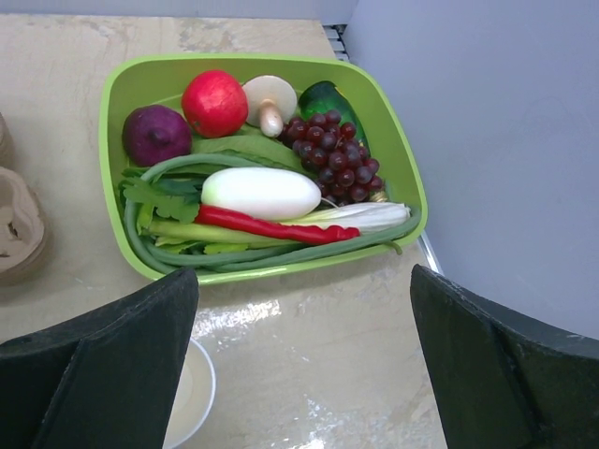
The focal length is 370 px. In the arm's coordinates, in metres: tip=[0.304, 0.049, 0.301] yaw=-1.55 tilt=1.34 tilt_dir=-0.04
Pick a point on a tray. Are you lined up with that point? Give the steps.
Tray: pixel (234, 60)
Spot straight below the gripper: (236, 359)
Error right in the image ≈ -0.042 m
Error up in the image ≈ 0.337 m
Image right, in the arm's axes = (cos(yaw), sin(yaw)) = (cos(-1.55), sin(-1.55)) = (0.021, -1.000)
Image up, in the arm's axes = (-sin(yaw), cos(yaw)) = (1.000, 0.021)
Move = error right × image right + error up × image up = -0.042 × (0.021, -1.000) + 0.337 × (1.000, 0.021) = (0.336, 0.049) m
Goal = tip + move = (0.304, 0.049) + (0.336, 0.049) = (0.640, 0.098) m
Distance to move = √(0.336² + 0.049²) = 0.340 m
Lined up (within 0.02 m)? 0.340 ≥ 0.02, so no
